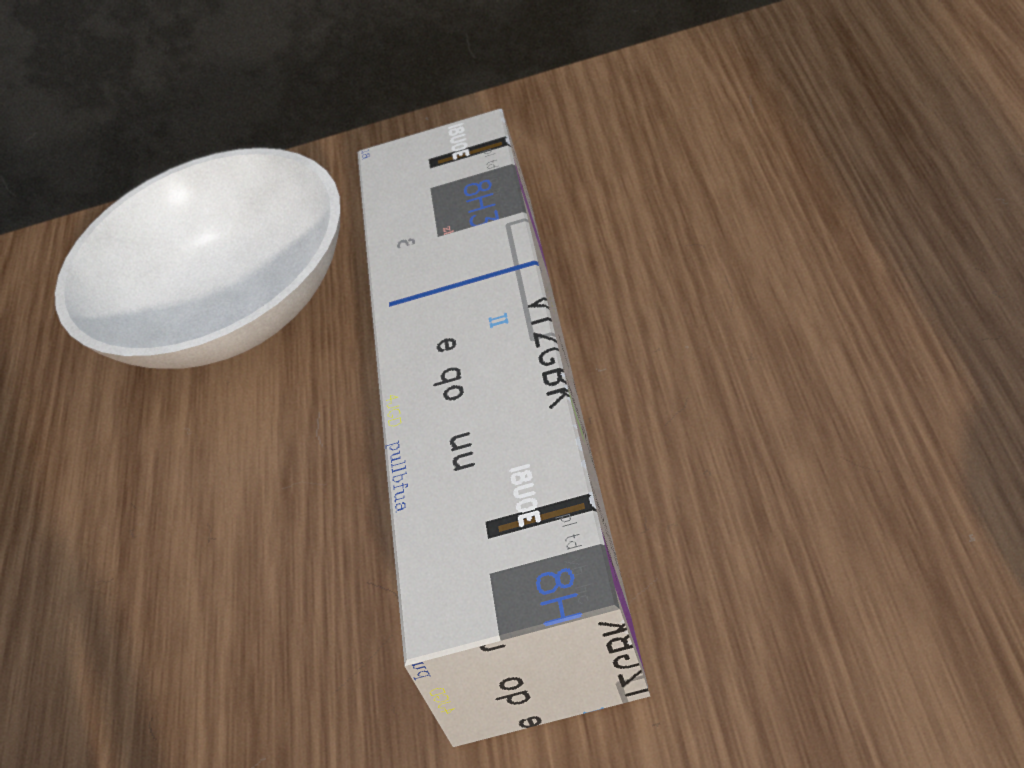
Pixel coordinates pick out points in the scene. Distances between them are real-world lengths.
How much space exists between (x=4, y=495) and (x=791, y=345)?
0.228 meters

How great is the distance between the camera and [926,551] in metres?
0.293

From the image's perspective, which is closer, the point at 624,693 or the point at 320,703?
the point at 624,693

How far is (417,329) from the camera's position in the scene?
33.0 cm

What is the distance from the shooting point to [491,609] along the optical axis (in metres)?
0.267

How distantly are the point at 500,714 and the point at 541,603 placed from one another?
0.033m

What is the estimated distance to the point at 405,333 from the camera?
330 millimetres

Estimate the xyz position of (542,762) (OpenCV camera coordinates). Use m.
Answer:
(0.007, 0.081, 0.282)

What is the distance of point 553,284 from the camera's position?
38.3 cm

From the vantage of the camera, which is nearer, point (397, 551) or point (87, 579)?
point (397, 551)

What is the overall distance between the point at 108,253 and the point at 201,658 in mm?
154

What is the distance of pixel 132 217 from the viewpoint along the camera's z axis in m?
0.424

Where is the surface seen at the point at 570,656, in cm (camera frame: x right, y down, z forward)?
(1.2, 5.6, 27.0)

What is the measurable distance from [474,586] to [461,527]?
0.016 metres

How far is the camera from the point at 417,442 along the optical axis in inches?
11.95

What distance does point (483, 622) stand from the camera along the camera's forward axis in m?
0.265

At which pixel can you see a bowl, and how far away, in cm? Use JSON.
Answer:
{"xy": [202, 259], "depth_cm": 42.8}

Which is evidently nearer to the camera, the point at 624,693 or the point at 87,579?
the point at 624,693
